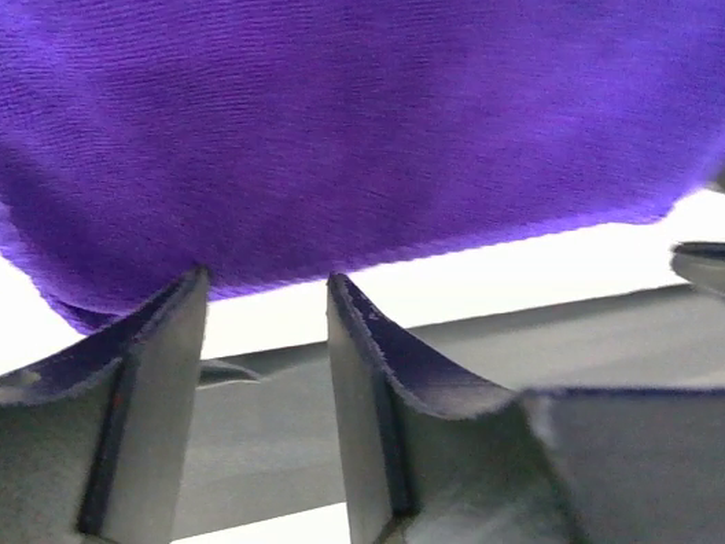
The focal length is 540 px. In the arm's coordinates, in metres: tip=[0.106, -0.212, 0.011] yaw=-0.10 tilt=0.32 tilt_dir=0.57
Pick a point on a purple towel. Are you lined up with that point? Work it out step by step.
Purple towel: at (268, 84)
Going straight down, the gripper lands at: (263, 277)
Error right in the image ≈ 0.003 m
Error up in the image ≈ 0.057 m
Image right, in the arm's axes = (cos(yaw), sin(yaw)) = (cos(-0.10), sin(-0.10)) = (0.995, -0.100)
Image up, in the arm's axes = (-sin(yaw), cos(yaw)) = (0.100, 0.995)
Move = error right · image right + error up · image up = 0.003 · (0.995, -0.100) + 0.057 · (0.100, 0.995) = (0.009, 0.056) m
New position = tip + move = (0.106, -0.212) + (0.009, 0.056) = (0.115, -0.156) m
Distance to move = √(0.009² + 0.056²) = 0.057 m
Lined up (within 0.02 m)? 0.057 ≥ 0.02, so no
